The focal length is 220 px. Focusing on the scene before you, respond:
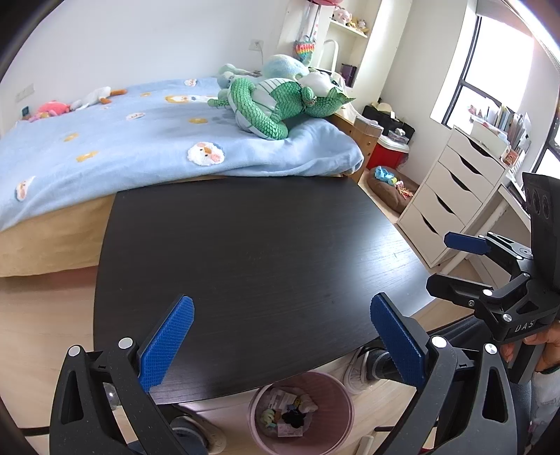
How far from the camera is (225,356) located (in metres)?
0.212

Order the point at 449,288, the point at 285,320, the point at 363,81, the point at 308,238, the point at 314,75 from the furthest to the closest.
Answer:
1. the point at 363,81
2. the point at 314,75
3. the point at 308,238
4. the point at 285,320
5. the point at 449,288

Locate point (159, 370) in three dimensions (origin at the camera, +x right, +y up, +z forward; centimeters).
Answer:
(-5.2, -5.6, 6.7)

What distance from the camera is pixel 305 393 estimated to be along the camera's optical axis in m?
0.468

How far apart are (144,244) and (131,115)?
2.285 feet

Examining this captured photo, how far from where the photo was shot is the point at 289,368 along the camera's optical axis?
0.218m

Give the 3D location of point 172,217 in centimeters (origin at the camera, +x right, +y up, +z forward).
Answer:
(-19.0, 3.5, 33.7)

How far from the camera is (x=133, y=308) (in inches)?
8.57

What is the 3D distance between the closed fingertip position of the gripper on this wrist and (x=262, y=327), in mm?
142

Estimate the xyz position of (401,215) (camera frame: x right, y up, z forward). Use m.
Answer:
(0.694, 0.126, 1.116)

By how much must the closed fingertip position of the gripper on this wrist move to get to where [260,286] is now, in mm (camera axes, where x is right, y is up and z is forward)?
(-30, -32, 157)

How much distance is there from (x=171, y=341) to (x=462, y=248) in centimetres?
27.1

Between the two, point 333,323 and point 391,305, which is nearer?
point 391,305

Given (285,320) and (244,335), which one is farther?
(285,320)

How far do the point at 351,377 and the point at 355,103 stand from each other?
179.7cm

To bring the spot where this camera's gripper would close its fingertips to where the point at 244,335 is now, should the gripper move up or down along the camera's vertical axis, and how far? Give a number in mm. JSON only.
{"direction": "down", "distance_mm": 83}

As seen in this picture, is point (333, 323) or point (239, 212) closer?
point (333, 323)

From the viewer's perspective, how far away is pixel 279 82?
474 millimetres

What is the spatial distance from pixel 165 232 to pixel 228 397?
46.5 cm

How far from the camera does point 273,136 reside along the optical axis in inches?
19.75

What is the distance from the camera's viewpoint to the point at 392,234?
43.6 centimetres

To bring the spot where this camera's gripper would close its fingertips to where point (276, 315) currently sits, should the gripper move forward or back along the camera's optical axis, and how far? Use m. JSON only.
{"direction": "forward", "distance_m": 0.132}

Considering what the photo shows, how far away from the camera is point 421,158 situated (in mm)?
1402

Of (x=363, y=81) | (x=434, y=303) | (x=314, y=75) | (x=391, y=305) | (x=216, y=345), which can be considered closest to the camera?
(x=391, y=305)

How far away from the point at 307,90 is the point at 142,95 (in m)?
0.992

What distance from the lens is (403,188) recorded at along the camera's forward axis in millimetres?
1290

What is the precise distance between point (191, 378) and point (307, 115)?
737 millimetres
